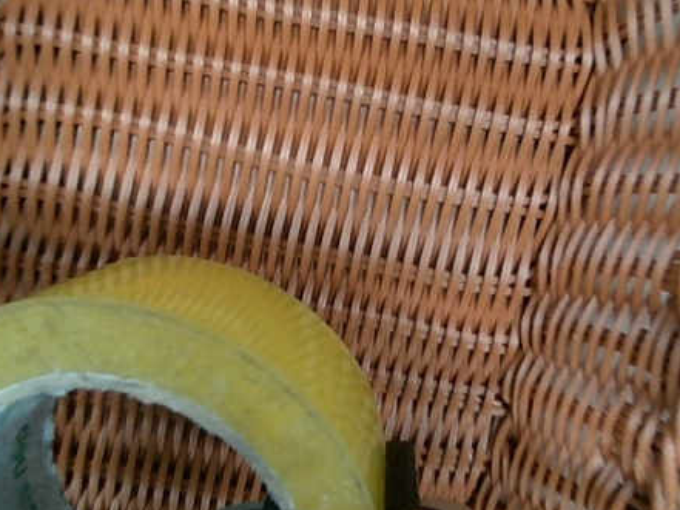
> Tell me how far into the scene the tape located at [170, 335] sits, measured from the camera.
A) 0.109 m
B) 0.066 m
A
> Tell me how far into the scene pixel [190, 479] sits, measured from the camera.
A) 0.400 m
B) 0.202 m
B
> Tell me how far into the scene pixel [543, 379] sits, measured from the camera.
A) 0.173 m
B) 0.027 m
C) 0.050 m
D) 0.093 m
A
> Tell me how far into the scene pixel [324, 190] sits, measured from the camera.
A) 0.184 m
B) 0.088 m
A
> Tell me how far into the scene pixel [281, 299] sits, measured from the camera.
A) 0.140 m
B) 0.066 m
A
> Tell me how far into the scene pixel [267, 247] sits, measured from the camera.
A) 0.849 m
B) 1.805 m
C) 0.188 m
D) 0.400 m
C
